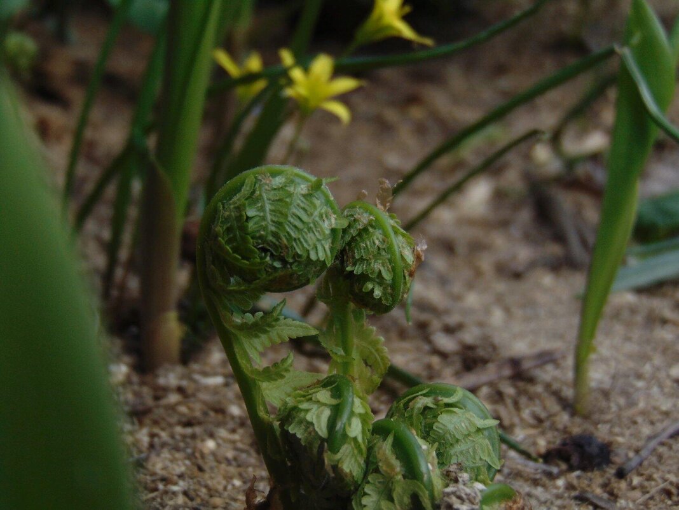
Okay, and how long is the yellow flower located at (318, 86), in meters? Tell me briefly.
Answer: 0.029 metres or so.
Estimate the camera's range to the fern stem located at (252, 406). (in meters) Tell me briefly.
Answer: Roughly 0.237 metres from the viewpoint.
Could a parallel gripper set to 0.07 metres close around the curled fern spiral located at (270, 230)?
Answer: Yes.
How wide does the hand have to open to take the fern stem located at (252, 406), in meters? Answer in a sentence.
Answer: My estimate is 0.004 metres.
